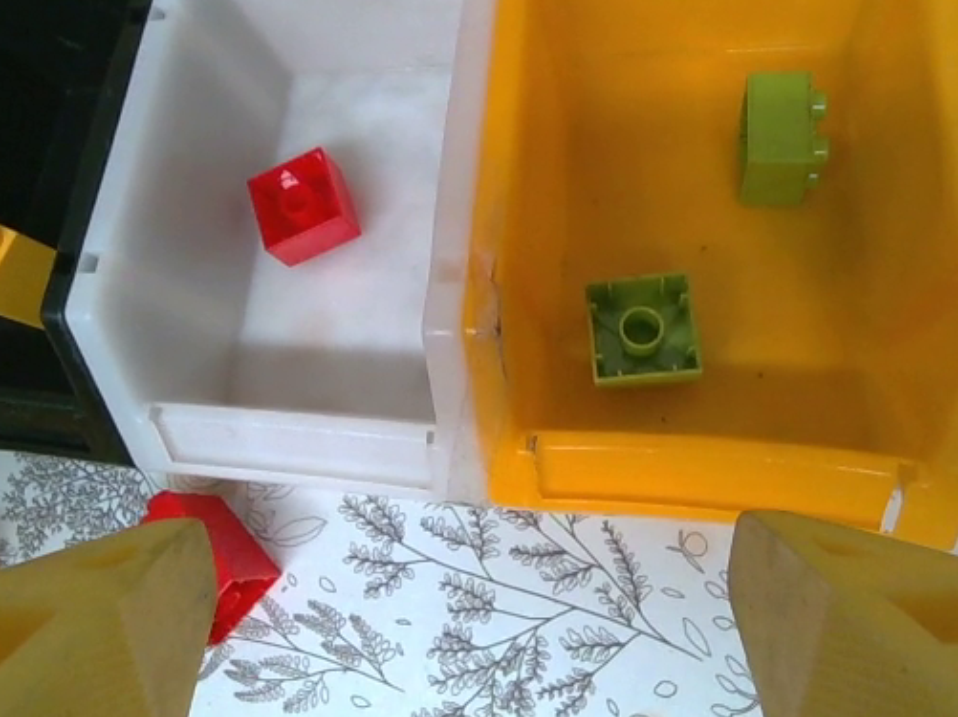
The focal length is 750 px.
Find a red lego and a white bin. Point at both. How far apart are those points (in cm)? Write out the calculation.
Red lego: pixel (301, 197), depth ≈ 27.7 cm
White bin: pixel (335, 31), depth ≈ 28.9 cm
Offset across the image ≈ 6.7 cm
Depth offset = 28.9 − 27.7 = 1.2 cm
Distance = √(offset across the image² + depth offset²) = √(6.7² + 1.2²) = 6.8 cm
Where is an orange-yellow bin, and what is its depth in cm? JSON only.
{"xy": [863, 322], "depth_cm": 23.1}
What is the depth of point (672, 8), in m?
0.254
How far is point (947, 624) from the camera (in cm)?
7.1
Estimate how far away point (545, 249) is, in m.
0.237
